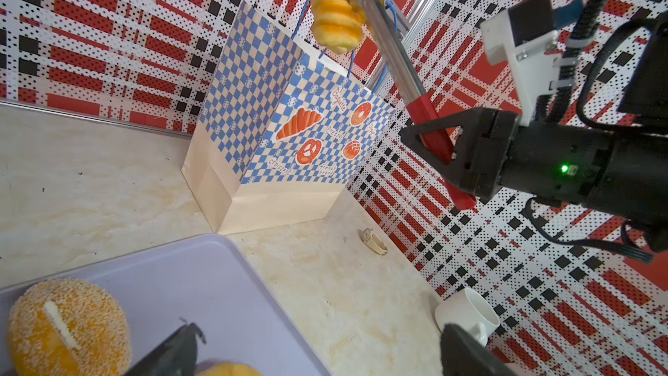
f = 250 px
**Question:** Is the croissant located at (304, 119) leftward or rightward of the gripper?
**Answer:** Left

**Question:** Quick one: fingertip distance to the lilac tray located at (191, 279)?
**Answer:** 27.5cm

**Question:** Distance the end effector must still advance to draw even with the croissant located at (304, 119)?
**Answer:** 28.7cm

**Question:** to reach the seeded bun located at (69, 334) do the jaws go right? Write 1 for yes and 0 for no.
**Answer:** 0

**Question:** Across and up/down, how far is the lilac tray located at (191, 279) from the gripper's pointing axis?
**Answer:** Left 15.5cm, down 14.1cm

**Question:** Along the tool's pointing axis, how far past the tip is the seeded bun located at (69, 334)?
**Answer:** 6.1cm

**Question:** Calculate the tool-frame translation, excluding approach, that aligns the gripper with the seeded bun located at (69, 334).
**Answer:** Left 17.7cm, down 7.7cm

